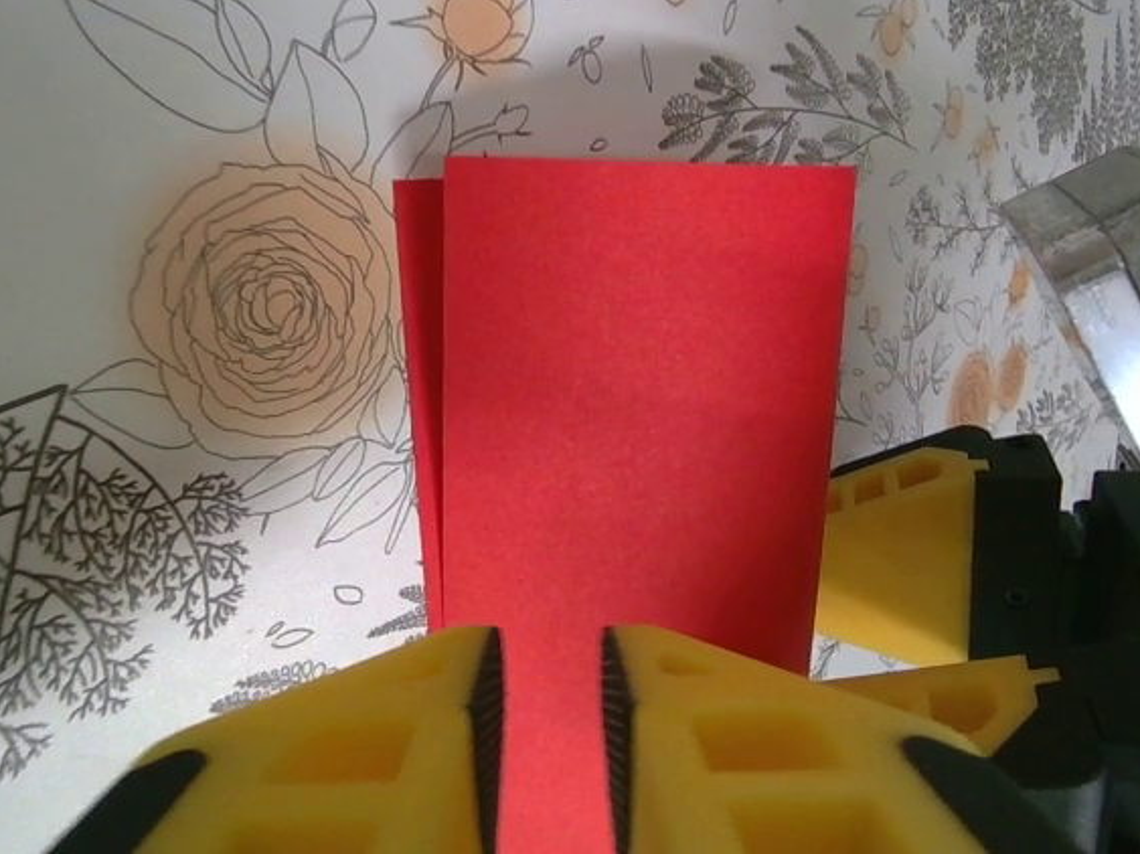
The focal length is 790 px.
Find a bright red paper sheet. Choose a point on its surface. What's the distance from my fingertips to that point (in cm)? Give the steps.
Where the fingertips would meet: at (552, 658), depth ≈ 9.4 cm
Bright red paper sheet: at (636, 322), depth ≈ 12.3 cm
Ahead = object depth - fingertip depth = 12.3 - 9.4 = 2.9 cm
Right of the fingertips ≈ 1.4 cm
Down from the fingertips ≈ -4.2 cm
Distance = sqrt(ahead^2 + right^2 + down^2) = sqrt(2.9^2 + 1.4^2 + (-4.2)^2) = 5.3 cm
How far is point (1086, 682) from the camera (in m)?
0.12
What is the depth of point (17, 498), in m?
0.09
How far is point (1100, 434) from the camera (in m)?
0.41
